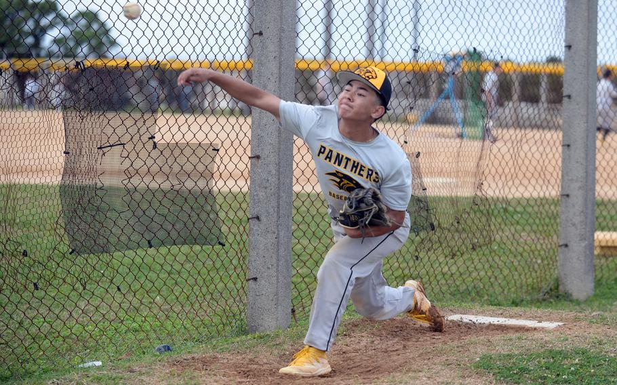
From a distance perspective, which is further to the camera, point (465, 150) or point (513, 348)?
point (465, 150)

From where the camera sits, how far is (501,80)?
15.0 m

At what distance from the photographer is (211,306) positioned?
36.0 feet

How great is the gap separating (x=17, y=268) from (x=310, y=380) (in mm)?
1882

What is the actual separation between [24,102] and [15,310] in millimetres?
2548

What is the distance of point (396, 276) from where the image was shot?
13344 mm

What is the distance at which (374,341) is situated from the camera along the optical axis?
9219 millimetres

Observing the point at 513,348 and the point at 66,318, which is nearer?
the point at 513,348

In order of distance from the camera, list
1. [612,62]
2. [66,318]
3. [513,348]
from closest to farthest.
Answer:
[513,348] → [66,318] → [612,62]

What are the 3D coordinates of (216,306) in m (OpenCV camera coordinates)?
(-0.66, 0.83, 10.21)

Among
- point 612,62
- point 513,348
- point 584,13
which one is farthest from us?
point 612,62

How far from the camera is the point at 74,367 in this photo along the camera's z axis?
810 centimetres

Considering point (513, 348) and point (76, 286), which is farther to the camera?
point (76, 286)

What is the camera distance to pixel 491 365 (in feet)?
24.9

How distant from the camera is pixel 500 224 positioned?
14.9m

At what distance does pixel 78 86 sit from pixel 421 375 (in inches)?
101

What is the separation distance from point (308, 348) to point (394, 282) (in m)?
5.17

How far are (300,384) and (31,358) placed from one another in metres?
1.85

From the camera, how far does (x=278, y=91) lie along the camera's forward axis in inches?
368

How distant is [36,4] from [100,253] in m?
1.64

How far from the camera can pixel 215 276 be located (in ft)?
40.6

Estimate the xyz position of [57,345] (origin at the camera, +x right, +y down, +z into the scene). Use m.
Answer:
(-1.66, 1.01, 9.34)

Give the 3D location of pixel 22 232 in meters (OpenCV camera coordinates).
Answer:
(-1.67, 0.23, 8.23)
